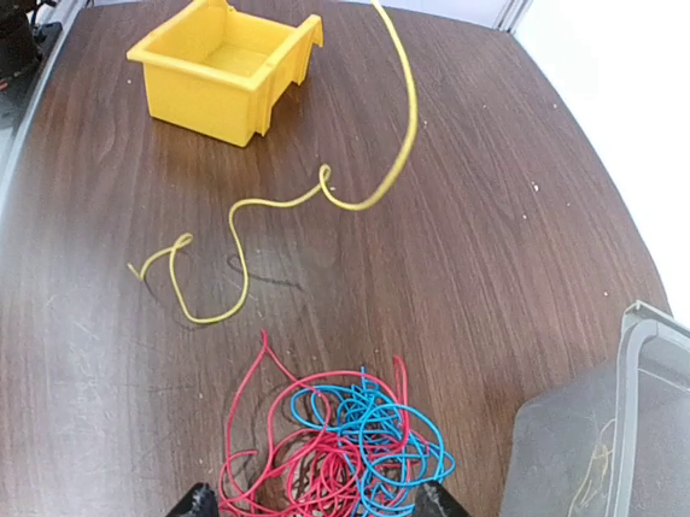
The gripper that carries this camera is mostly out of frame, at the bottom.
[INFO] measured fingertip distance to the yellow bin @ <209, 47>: 43.3 centimeters
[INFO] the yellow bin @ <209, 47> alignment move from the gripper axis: left: 11.0 centimeters; up: 16.9 centimeters
